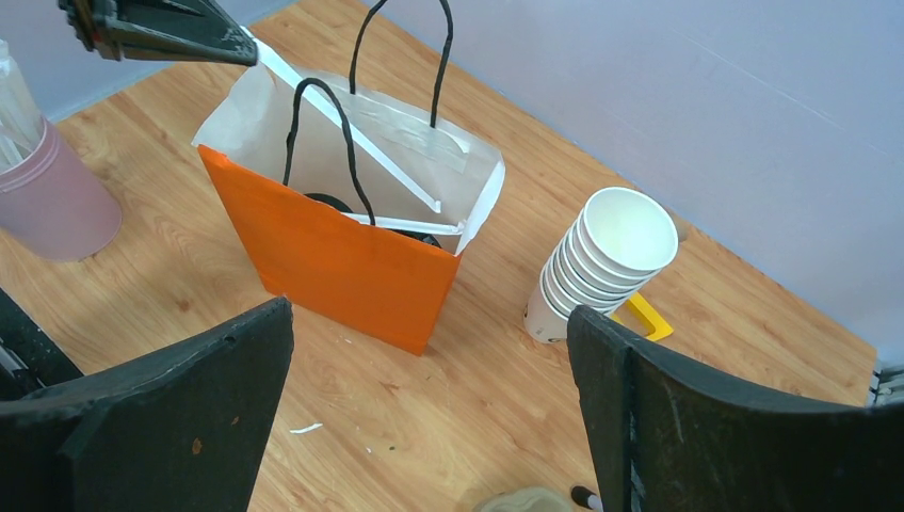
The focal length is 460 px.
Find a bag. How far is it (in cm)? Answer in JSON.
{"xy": [356, 261], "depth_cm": 38.2}
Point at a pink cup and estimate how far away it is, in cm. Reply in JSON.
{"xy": [61, 213], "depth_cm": 48.6}
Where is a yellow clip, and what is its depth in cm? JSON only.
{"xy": [642, 309], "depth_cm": 62.2}
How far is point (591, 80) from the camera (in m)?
0.681
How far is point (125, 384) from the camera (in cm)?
7.9
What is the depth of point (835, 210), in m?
0.584
